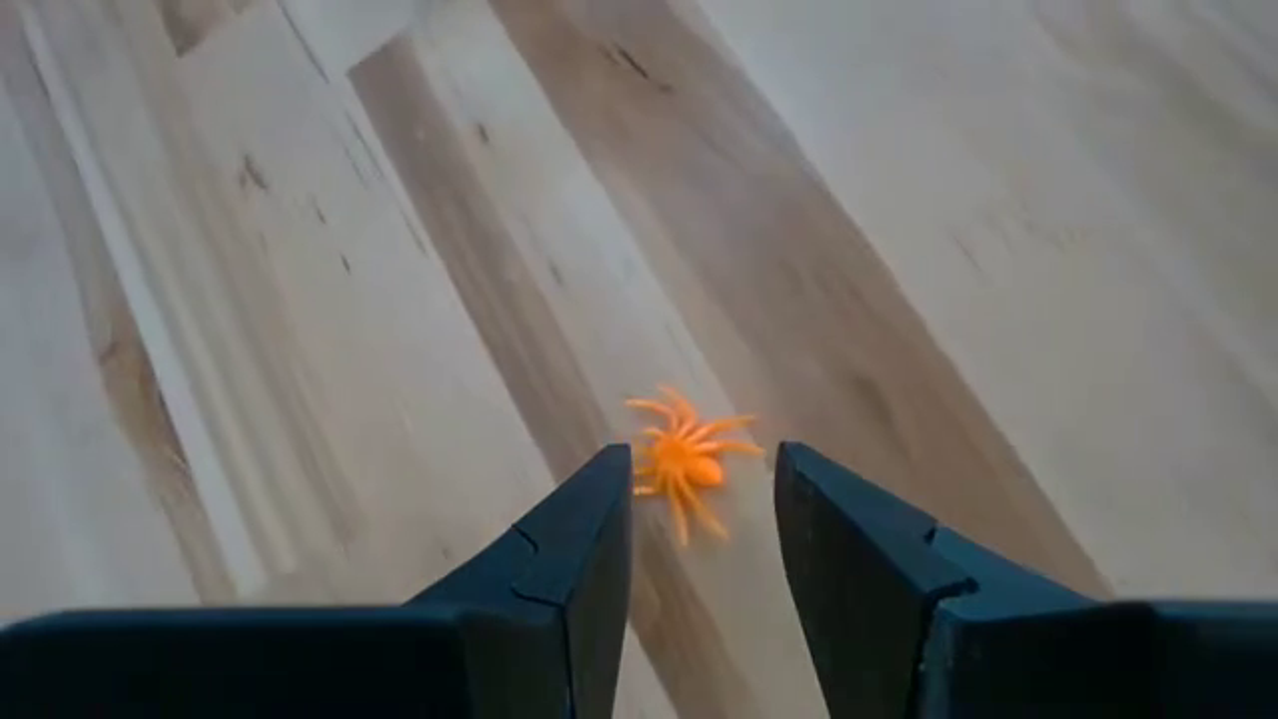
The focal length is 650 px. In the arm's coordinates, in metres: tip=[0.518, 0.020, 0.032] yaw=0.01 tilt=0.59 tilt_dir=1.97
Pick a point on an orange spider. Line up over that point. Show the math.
Orange spider: at (681, 466)
Spot straight below the gripper: (738, 471)
Gap right in the image: about -0.012 m
Gap up in the image: about 0.001 m
Image right, in the arm's axes = (cos(yaw), sin(yaw)) = (cos(0.01), sin(0.01)) = (1.000, 0.010)
Image up, in the arm's axes = (-sin(yaw), cos(yaw)) = (-0.010, 1.000)
Move = gap right * image right + gap up * image up = -0.012 * (1.000, 0.010) + 0.001 * (-0.010, 1.000) = (-0.012, 0.001) m
Goal = tip + move = (0.518, 0.020) + (-0.012, 0.001) = (0.506, 0.021) m
Length of the move = sqrt((-0.012)^2 + 0.001^2) = 0.012 m
Lined up before moving (within 0.02 m)? 0.012 < 0.02, so yes
